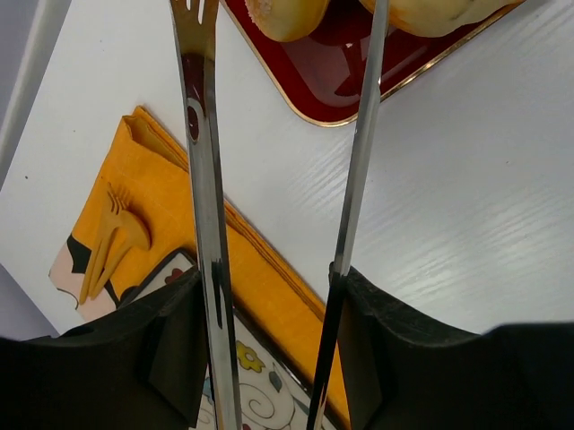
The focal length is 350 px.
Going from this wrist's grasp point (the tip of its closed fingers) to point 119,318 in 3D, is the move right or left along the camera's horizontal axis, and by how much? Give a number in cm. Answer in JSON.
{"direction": "left", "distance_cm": 3.3}

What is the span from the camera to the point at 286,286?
0.257 m

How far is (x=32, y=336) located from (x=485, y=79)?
58.5cm

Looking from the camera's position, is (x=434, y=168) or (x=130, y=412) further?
(x=434, y=168)

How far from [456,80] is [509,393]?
0.173m

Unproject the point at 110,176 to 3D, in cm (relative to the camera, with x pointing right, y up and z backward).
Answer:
(-15.0, 3.7, -29.3)

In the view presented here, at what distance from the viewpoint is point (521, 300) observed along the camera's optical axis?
0.639 ft

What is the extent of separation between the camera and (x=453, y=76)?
6.70 inches

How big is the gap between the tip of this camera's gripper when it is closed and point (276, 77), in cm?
10.2

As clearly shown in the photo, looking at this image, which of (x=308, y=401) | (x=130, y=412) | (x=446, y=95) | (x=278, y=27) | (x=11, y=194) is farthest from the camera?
(x=11, y=194)

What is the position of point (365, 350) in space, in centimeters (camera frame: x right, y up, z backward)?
(1.6, -2.8, -7.6)

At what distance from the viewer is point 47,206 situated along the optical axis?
36.7 cm

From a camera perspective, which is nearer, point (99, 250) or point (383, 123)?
point (383, 123)

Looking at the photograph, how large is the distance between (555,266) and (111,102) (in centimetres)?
31.6

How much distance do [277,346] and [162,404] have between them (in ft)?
0.695

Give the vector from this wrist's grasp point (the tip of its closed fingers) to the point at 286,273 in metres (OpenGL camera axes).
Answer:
(0.004, -0.023, -0.109)

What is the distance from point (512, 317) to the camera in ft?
0.658

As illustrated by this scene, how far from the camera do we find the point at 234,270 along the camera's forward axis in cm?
27.0

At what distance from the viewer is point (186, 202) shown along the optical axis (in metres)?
0.267

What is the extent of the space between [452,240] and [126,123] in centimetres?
23.2

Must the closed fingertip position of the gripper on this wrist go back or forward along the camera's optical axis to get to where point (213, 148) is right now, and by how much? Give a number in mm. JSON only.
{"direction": "back", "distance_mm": 35}

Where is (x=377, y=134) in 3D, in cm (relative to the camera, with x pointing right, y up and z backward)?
(4.9, 4.8, -19.6)

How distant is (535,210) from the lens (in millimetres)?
176

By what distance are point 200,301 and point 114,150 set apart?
213mm

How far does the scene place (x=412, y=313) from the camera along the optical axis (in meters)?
0.082

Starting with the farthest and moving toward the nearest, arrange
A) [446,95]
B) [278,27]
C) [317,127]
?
[317,127]
[446,95]
[278,27]

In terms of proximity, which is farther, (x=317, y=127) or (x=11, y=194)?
(x=11, y=194)
